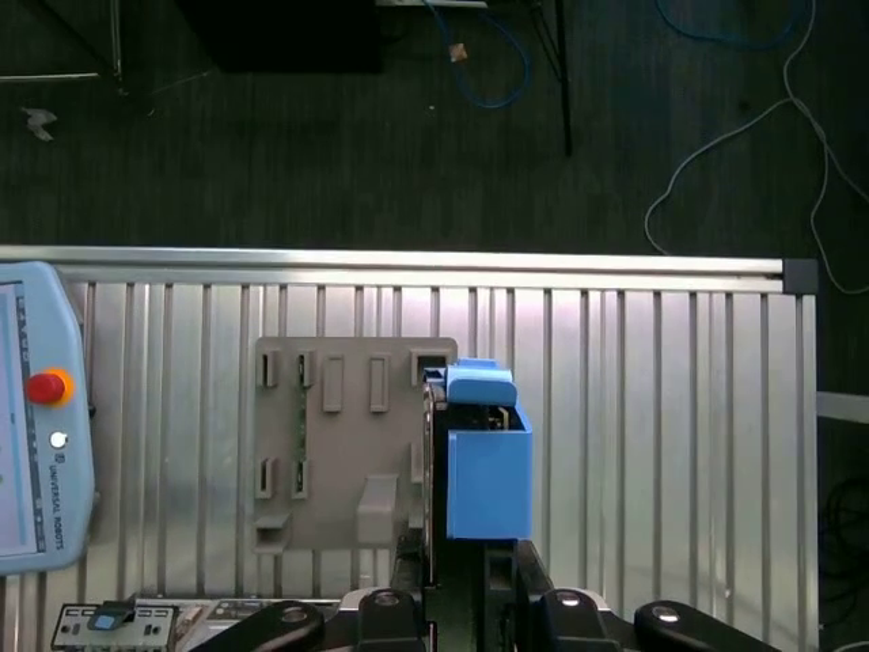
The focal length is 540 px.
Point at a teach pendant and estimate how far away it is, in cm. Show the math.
Location: (34, 423)
Edges: (47, 265), (47, 571)
Apparent size = 571 - 265 = 306 px
True size ≈ 29.1 cm
Depth = focal length × true size / apparent size = 540 × 29.1 / 306 = 51.4 cm
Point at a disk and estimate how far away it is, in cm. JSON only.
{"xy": [485, 463], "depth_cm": 12.2}
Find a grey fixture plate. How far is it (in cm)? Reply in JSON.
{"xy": [341, 435], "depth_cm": 54.8}
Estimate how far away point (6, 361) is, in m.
0.509
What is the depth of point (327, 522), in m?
0.546
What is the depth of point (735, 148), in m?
1.441
